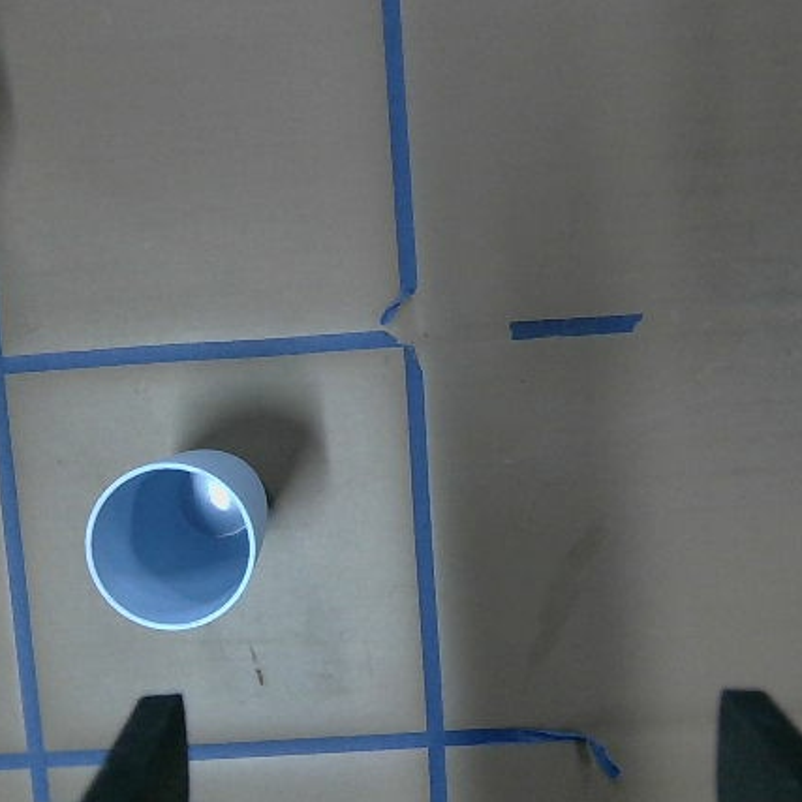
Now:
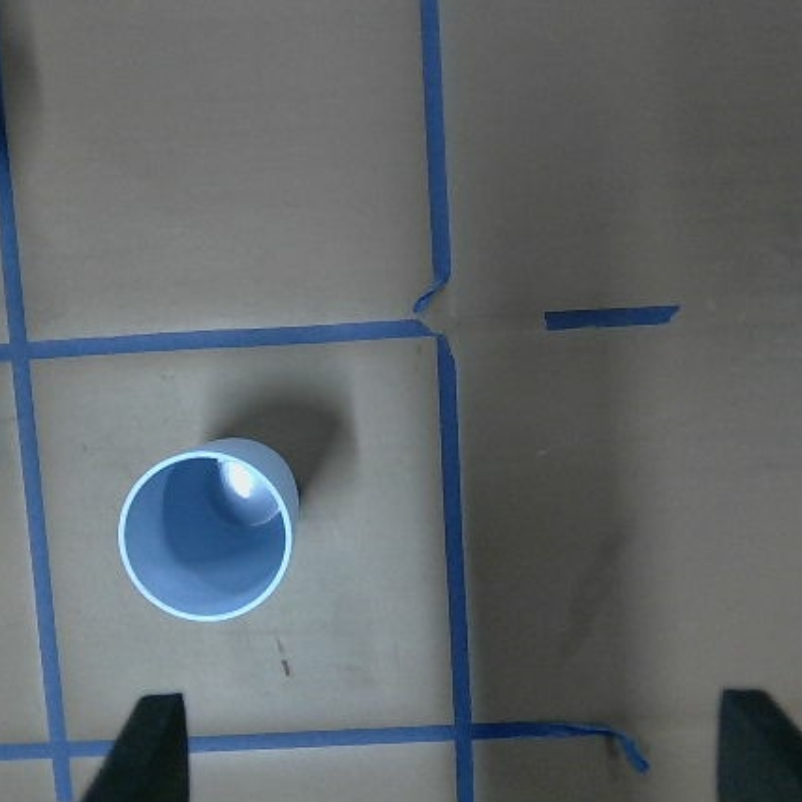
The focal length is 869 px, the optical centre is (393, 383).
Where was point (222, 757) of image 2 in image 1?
[197, 766]
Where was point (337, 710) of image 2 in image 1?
[311, 719]
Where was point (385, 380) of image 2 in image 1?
[354, 391]
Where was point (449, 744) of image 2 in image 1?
[422, 751]
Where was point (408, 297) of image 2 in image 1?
[375, 309]
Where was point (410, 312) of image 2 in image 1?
[377, 324]
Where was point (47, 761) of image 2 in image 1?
[26, 771]
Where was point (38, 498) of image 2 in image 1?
[14, 511]
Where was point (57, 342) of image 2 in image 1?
[31, 357]
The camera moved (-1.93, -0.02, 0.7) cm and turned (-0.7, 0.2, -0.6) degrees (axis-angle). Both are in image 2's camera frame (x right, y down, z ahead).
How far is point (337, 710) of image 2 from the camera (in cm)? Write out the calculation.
In image 1: (311, 719)
Lens distortion: small
With the camera's turn undone = (311, 719) rotated by (0.7, -0.2, 0.6) degrees = (305, 706)
Parallax in x = 305 - 337 = -32 px
Pixels from centre = 305 - 393 = -88 px
Depth = (focal length * move right - pixels from centre * move ahead) / parallax = (869 * (-1.93) - (-88) * 0.7) / (-32) = (-1677.17 - (-61.6)) / (-32) = -1615.57 / (-32) = 50.5 cm
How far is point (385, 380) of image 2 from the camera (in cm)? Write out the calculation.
In image 1: (354, 391)
Lens distortion: small
With the camera's turn undone = (354, 391) rotated by (0.7, -0.2, 0.6) degrees = (351, 380)
Parallax in x = 351 - 385 = -34 px
Pixels from centre = 351 - 393 = -42 px
Depth = (focal length * move right - pixels from centre * move ahead) / parallax = (869 * (-1.93) - (-42) * 0.7) / (-34) = (-1677.17 - (-29.4)) / (-34) = -1647.77 / (-34) = 48.5 cm
